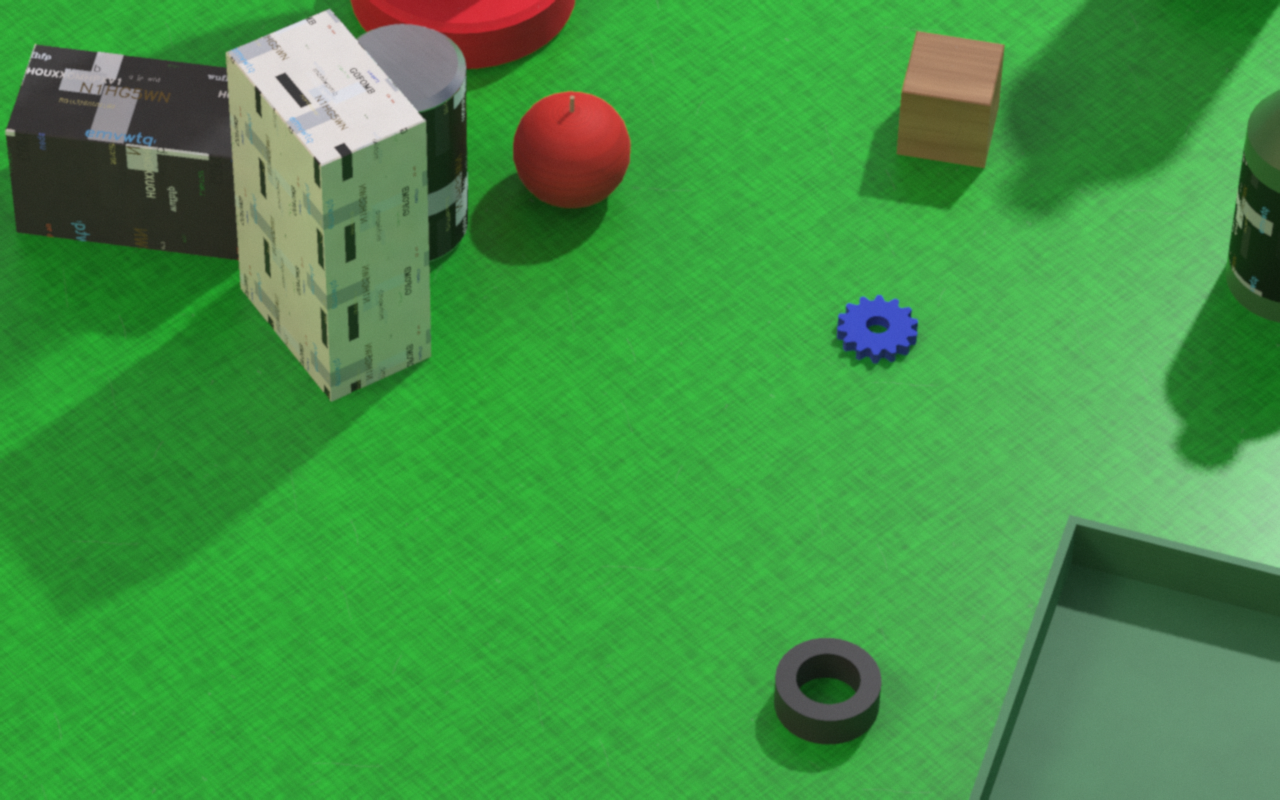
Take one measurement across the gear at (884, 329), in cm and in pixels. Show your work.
Physical span ≈ 4.2 cm
Opposite edges: (837, 329), (917, 329)
Span in the image = 917 − 837 = 80 px
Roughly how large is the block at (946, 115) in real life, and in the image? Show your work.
Physical span ≈ 6.7 cm
Opposite edges: (940, 160), (959, 38)
Span in the image = √((959 − 940)² + (160 − 38)²) = 123 px
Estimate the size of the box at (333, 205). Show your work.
Physical span ≈ 20.2 cm
Opposite edges: (321, 13), (345, 394)
Span in the image = √((345 − 321)² + (394 − 13)²) = 382 px
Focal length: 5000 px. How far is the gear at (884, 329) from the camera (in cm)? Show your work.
Distance = focal length × physical span ÷ span in the image = 5000 × 4.2 ÷ 80 = 262.5 cm
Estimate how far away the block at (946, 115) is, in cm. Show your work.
Distance = focal length × physical span ÷ span in the image = 5000 × 6.7 ÷ 123 = 272.4 cm
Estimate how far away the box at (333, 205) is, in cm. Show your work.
Distance = focal length × physical span ÷ span in the image = 5000 × 20.2 ÷ 382 = 264.4 cm
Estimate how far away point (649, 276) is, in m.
2.660
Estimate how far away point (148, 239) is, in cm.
266.1
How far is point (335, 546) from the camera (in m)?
2.531
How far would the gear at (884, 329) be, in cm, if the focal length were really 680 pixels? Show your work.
Distance = focal length × physical span ÷ span in the image = 680 × 4.2 ÷ 80 = 35.7 cm
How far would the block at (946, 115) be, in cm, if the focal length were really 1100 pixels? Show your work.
Distance = focal length × physical span ÷ span in the image = 1100 × 6.7 ÷ 123 = 59.9 cm
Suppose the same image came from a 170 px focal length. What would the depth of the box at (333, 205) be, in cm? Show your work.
Distance = focal length × physical span ÷ span in the image = 170 × 20.2 ÷ 382 = 9.0 cm
